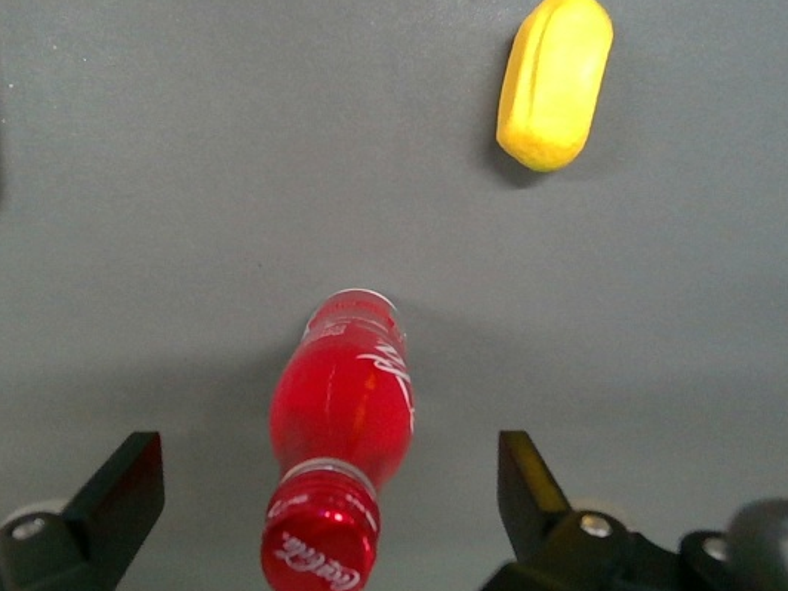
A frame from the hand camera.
**Facing the camera, which way do I nudge the bottle located at (x=339, y=445) so it gets nearer the lemon located at (x=554, y=79), my right or left?**
Left

**Seen through the back of a slide of this image, which side holds the lemon located at (x=554, y=79), right or left?**
Left

**If you read the image row by row starting at the top edge, which of the bottle located at (x=339, y=445) or the lemon located at (x=554, y=79) comes up first?**
The lemon

